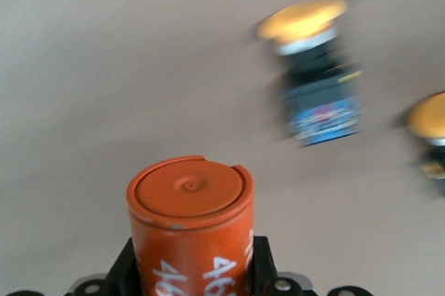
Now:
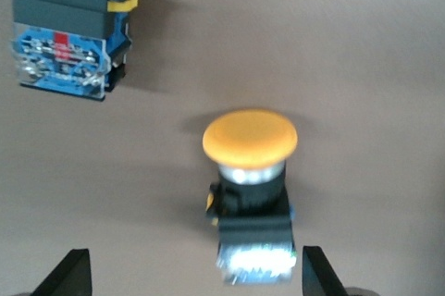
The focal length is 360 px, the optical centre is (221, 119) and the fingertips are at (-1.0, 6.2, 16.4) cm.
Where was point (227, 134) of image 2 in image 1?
[435, 117]
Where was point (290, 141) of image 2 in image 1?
out of view
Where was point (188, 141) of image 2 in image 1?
[394, 134]
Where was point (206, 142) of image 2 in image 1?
[419, 128]
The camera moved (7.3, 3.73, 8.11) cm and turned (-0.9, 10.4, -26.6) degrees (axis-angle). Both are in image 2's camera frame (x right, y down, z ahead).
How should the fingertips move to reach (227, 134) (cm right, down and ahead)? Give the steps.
In image 1: (435, 117)
Lens distortion: small
Corrected for the turn = (435, 117) rotated by (0.9, -10.4, 26.6) degrees = (338, 186)
Disparity in x = 338 - 227 = 111 px
Pixels from centre = 338 - 221 = 117 px
Depth = (focal length * move right - pixels from centre * move ahead) / disparity = (360 * 7.3 - 117 * 8.11) / 111 = (2628 - 948.87) / 111 = 1679.13 / 111 = 15.1 cm
Right of the camera = (x - centre x) * depth / focal length = (227 - 221) * 15.1 / 360 = 0.3 cm
Down from the camera = (y - centre y) * depth / focal length = (134 - 119) * 15.1 / 360 = 0.6 cm
From the fingertips = (right, down, depth) - fingertips = (0.3, 0.6, 15.1) - (-1.0, 6.2, 16.4) = (1.3, -5.6, -1.3) cm
Between the fingers? no
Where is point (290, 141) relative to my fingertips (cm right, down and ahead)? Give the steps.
In image 1: out of view, so can't triangulate
Depth by eye ≈ 14.8 cm
Right of the camera = (x - centre x) * depth / focal length = (290 - 221) * 14.8 / 360 = 2.8 cm
Down from the camera = (y - centre y) * depth / focal length = (141 - 119) * 14.8 / 360 = 0.9 cm
From the fingertips = (right, down, depth) - fingertips = (2.8, 0.9, 14.8) - (-1.0, 6.2, 16.4) = (3.8, -5.3, -1.6) cm
Between the fingers? no
